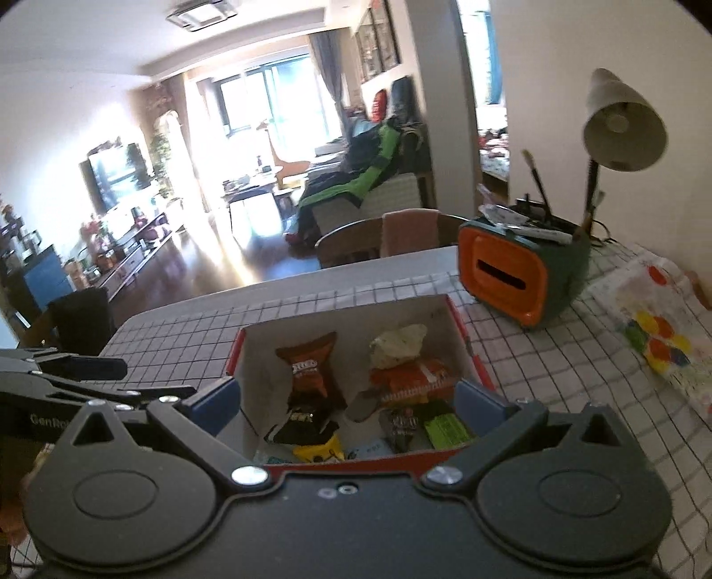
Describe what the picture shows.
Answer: A robot gripper faces an open box of packets on a table with a checked cloth, with a bright living room in the background.
I'd like the distance from the camera to the orange-red packet at <410, 374>. Use cm. Just the number.
Answer: 38.4
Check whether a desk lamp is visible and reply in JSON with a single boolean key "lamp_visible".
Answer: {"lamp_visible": true}
depth check: the spot at <307, 363> beyond the green packet at <445, 428>? (Y/N)
Answer: Y.
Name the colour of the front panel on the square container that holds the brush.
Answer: The front panel is orange.
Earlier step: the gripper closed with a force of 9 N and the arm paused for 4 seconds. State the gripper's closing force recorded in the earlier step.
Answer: 9 N
